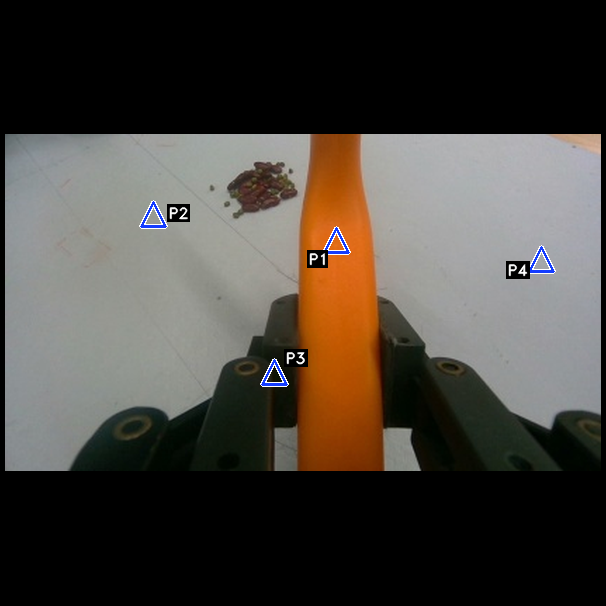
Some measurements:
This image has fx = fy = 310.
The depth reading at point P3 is 77mm.
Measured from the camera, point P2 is 265mm away.
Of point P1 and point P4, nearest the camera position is point P1.
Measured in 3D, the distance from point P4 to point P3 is 244mm.
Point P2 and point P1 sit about 229mm from each other.
